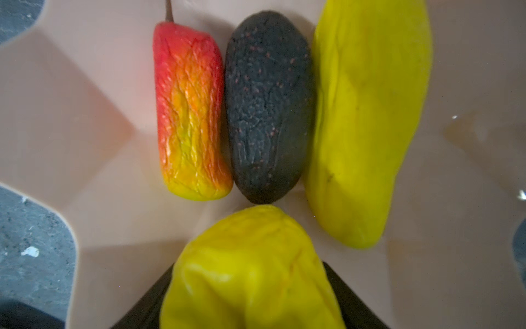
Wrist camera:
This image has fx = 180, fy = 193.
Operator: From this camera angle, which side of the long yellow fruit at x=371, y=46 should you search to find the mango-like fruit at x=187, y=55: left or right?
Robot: Left.
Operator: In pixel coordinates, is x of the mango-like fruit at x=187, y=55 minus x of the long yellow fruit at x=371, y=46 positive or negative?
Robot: Negative.
